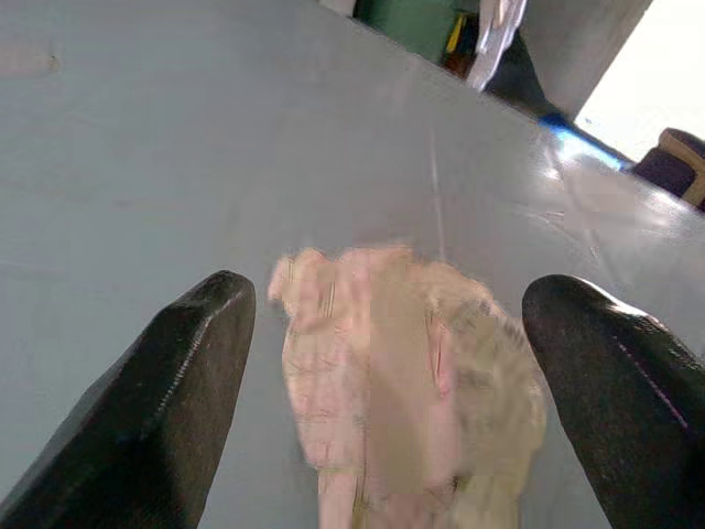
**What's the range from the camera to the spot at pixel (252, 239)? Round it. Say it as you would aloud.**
Nineteen centimetres.

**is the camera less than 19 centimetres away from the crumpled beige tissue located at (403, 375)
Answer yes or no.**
Yes.

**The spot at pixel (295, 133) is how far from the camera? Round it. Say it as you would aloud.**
Twenty-eight centimetres.

